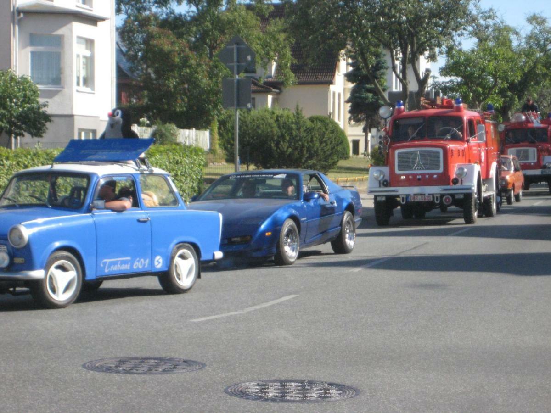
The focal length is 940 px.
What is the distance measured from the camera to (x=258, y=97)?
219ft

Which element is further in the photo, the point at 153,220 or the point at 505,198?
the point at 505,198

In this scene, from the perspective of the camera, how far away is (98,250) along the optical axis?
32.7 ft

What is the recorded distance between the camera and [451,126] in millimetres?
22781

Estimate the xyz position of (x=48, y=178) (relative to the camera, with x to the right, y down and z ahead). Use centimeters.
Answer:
(-250, -31, 1032)

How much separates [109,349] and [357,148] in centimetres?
7066

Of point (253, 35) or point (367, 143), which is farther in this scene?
point (367, 143)

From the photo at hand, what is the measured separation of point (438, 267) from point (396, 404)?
26.3ft

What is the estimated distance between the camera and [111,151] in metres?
11.1

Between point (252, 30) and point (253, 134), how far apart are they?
26.8 metres

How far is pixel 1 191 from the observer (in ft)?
52.5

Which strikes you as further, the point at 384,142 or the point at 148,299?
the point at 384,142

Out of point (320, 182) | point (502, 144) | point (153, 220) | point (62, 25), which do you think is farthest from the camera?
point (502, 144)

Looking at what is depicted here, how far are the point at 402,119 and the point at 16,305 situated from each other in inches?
570

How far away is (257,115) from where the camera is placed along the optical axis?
32.3m

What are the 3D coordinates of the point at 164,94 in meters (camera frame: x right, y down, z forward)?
(-6.37, -6.42, 53.59)

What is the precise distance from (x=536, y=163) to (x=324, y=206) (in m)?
25.9

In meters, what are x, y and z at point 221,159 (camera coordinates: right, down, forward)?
(-2.45, -2.14, 42.12)

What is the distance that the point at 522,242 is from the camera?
18062 mm

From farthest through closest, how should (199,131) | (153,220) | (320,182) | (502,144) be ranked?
(199,131) → (502,144) → (320,182) → (153,220)

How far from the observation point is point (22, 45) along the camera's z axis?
32.0 m

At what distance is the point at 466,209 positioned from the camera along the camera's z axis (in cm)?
2228

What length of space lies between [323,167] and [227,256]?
65.8ft
